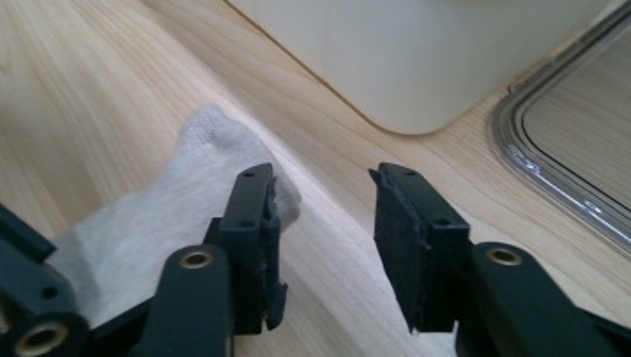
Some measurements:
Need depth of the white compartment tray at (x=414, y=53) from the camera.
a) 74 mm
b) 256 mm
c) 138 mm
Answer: c
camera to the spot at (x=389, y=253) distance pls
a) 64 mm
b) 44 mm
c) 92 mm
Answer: c
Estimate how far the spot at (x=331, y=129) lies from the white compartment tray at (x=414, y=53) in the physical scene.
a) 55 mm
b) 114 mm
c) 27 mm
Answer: a
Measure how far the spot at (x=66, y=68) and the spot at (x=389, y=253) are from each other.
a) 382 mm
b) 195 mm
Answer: b
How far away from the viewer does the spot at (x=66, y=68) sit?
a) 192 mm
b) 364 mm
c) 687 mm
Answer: a
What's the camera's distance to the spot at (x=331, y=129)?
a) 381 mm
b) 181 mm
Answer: b
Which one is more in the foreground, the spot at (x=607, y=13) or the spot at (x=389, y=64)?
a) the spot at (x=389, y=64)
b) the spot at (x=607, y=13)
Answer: a
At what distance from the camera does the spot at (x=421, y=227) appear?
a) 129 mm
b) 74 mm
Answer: b
